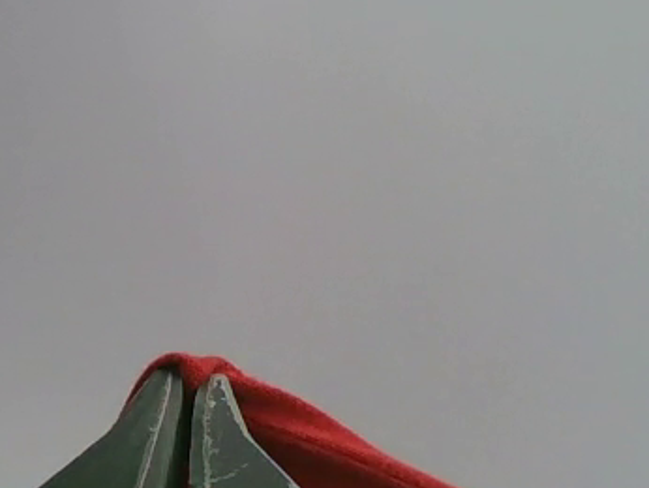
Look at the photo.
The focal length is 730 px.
[INFO] depth reading for point [509, 436] (mm): 865
[INFO] distance camera to point [490, 156] (mm): 790
[INFO] Distance (point [321, 53], point [443, 248]) (mm): 243
[INFO] point [578, 267] observed depth (mm): 830
[INFO] point [443, 248] camera distance (mm): 806
